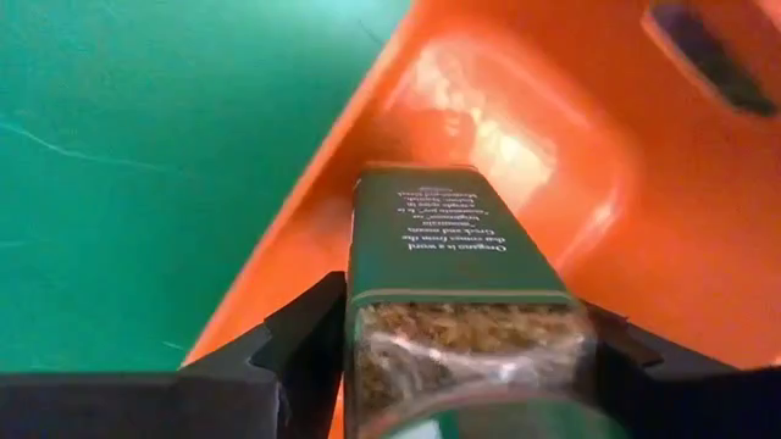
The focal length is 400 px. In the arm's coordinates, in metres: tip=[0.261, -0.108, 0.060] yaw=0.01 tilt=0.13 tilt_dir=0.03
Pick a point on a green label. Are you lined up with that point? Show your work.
Green label: pixel (454, 261)
Where the gripper would land: (399, 211)
Error right in the picture ≈ -0.003 m
Error up in the picture ≈ 0.022 m (measured parallel to the ground, though from here the point appears below the landing spot)
Picture right, in the arm's axes = (cos(yaw), sin(yaw)) = (cos(0.01), sin(0.01)) = (1.000, 0.010)
Picture up, in the arm's axes = (-sin(yaw), cos(yaw)) = (-0.010, 1.000)
Move = error right × picture right + error up × picture up = -0.003 × (1.000, 0.010) + 0.022 × (-0.010, 1.000) = (-0.003, 0.022) m
Goal = tip + move = (0.261, -0.108) + (-0.003, 0.022) = (0.258, -0.086) m
Distance to move = √((-0.003)² + 0.022²) = 0.022 m
Lined up (within 0.02 m)? 0.022 ≥ 0.02, so no
